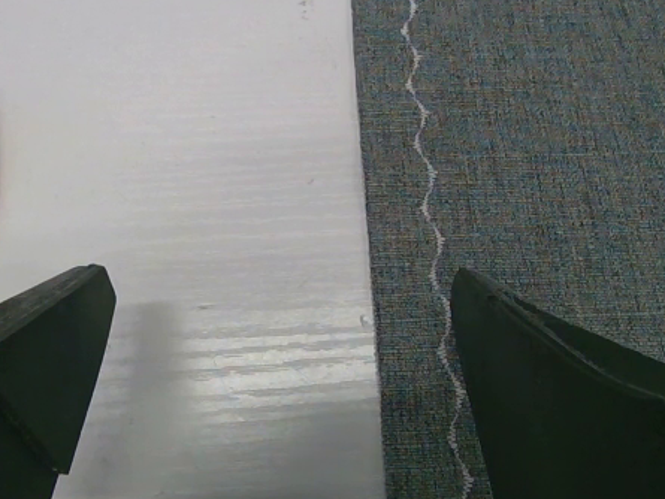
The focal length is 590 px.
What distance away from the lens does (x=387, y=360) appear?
17.6cm

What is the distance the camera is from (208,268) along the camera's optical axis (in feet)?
0.60

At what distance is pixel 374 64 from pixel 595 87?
0.08 m

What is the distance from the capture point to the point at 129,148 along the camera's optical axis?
7.60 inches

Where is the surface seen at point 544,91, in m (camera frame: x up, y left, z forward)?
(0.055, -0.073, 0.203)

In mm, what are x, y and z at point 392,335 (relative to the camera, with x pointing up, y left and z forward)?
(-26, -18, 179)

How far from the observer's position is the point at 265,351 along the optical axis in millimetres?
176

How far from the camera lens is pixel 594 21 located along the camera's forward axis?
0.21 m

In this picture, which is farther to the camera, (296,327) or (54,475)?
(296,327)

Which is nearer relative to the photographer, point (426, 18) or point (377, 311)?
point (377, 311)

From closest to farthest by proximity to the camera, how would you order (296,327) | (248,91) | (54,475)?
(54,475)
(296,327)
(248,91)

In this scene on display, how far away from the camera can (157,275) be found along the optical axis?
0.595ft

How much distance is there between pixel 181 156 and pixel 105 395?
0.260 ft

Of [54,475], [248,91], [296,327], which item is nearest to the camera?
[54,475]

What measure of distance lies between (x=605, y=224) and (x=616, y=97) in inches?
1.87

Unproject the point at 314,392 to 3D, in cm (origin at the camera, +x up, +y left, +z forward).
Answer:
(-4.1, 0.5, 17.3)

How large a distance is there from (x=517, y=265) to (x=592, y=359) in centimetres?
9.8

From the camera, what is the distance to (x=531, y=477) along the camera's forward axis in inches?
4.11

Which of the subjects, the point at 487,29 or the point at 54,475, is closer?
the point at 54,475

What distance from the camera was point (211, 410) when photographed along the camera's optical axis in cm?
17.1

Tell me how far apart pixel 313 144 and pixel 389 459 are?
101 millimetres

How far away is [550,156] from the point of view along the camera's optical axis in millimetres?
197

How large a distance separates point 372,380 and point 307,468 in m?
0.03
